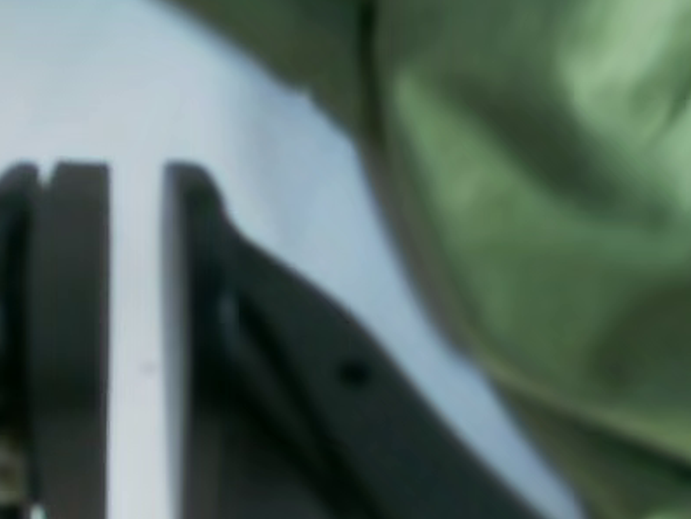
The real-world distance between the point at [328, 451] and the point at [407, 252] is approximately 130 millimeters.
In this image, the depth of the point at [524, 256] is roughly 199 millimeters.
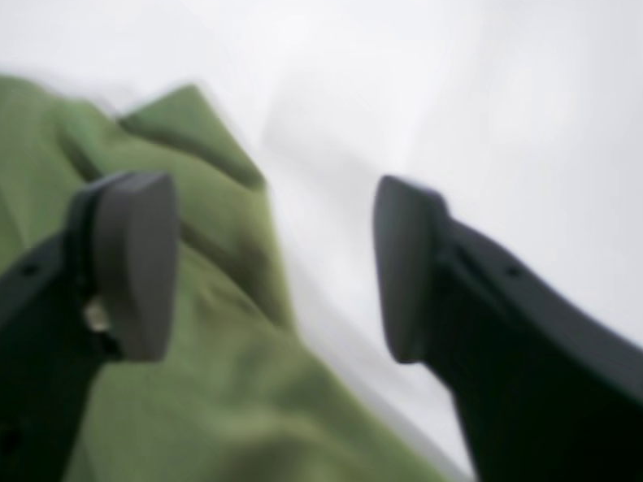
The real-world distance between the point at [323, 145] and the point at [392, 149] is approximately 29 millimeters.
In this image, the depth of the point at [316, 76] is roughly 197 millimeters.
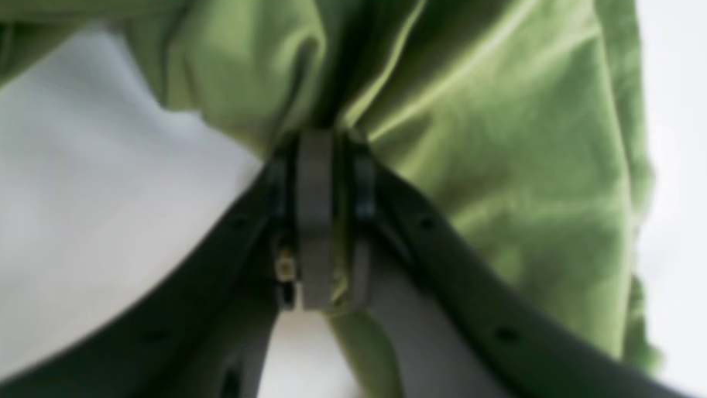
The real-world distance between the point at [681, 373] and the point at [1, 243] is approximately 247 millimeters.
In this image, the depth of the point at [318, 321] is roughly 153 millimeters.
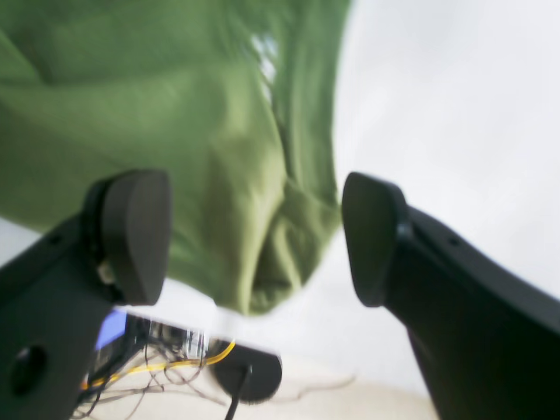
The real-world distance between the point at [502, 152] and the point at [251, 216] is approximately 161 millimeters.
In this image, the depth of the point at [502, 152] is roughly 207 millimeters.
